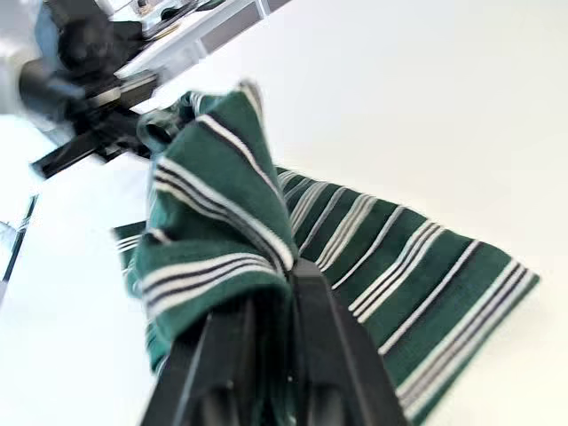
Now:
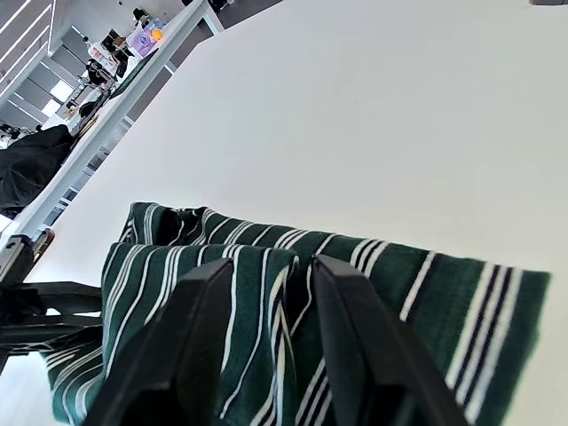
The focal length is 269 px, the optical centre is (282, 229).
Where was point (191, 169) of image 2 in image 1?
[280, 100]
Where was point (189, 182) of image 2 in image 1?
[276, 110]
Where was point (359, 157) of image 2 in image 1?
[446, 134]
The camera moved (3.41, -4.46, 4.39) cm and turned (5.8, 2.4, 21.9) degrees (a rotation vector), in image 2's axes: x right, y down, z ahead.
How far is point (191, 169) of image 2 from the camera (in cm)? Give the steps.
In image 1: (280, 100)
Lens distortion: small
Corrected for the turn = (280, 100) rotated by (-5.8, -2.4, -21.9) degrees = (228, 143)
Shift in x = 228 - 191 = 37 px
Pixels from centre = 228 - 282 = -54 px
Depth = (focal length × move right - pixels from centre × move ahead) / shift = (269 × 3.41 - (-54) × 4.39) / 37 = (917.29 - (-237.06)) / 37 = 1154.35 / 37 = 31.2 cm
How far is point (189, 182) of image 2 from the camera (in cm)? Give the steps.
In image 1: (276, 110)
Lens distortion: small
Corrected for the turn = (276, 110) rotated by (-5.8, -2.4, -21.9) degrees = (228, 153)
Shift in x = 228 - 189 = 39 px
Pixels from centre = 228 - 282 = -54 px
Depth = (focal length × move right - pixels from centre × move ahead) / shift = (269 × 3.41 - (-54) × 4.39) / 39 = (917.29 - (-237.06)) / 39 = 1154.35 / 39 = 29.6 cm
